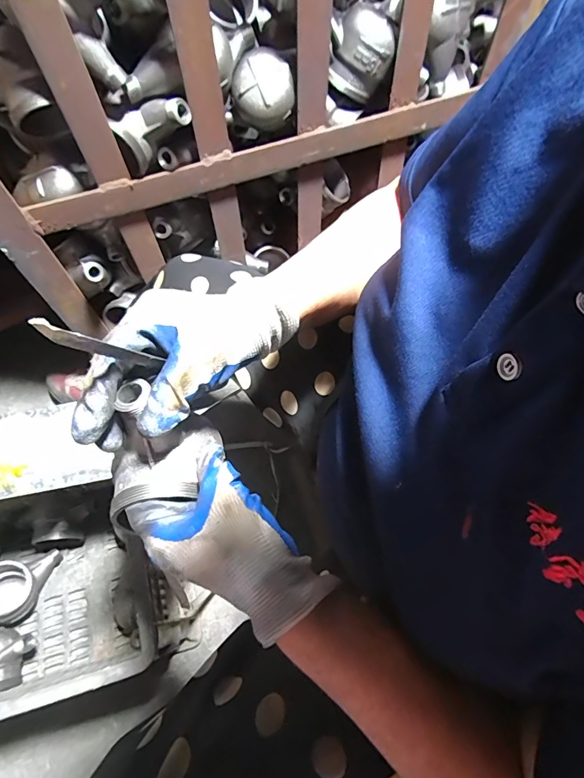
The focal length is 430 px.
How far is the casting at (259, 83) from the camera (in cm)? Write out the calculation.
Edge pixels: (263, 46), (263, 131)
Actual size ≈ 10.5 cm
Apparent size = 131 − 46 = 85 px
Distance = focal length × actual size ÷ apparent size = 430 × 10.5 ÷ 85 = 53.1 cm
